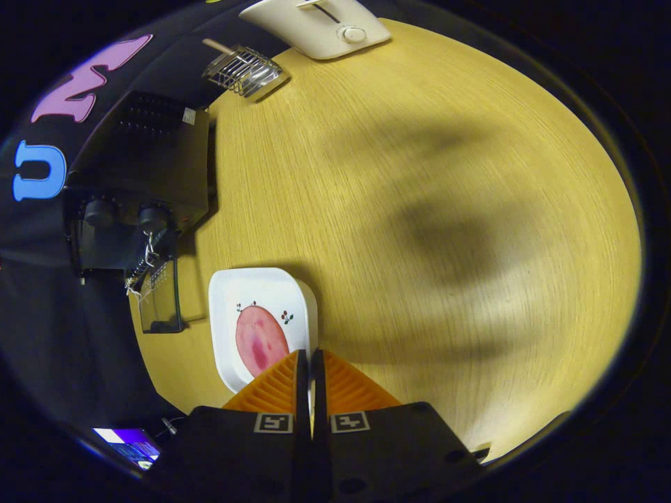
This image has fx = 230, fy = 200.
Question: How far is the open toaster oven @ (139, 202) from the point at (385, 114)?
Answer: 26.7 centimetres

Question: How far is the point at (393, 124) from the point at (360, 144)?
Answer: 4.1 centimetres

Question: How far is the point at (449, 367) from the point at (382, 141)?
Answer: 21.1 centimetres

Question: How far is the point at (373, 193) from the point at (283, 370)?
Answer: 15.4 centimetres

Question: Depth to the open toaster oven @ (139, 202), please.
Answer: 16.1 centimetres

Question: Is the distance from the camera to the point at (283, 370) greater than the distance to the point at (393, 124)? (yes/no)
Answer: no

Question: For the point at (382, 141) and the point at (449, 367), whose distance to the camera is larger?
Answer: the point at (382, 141)

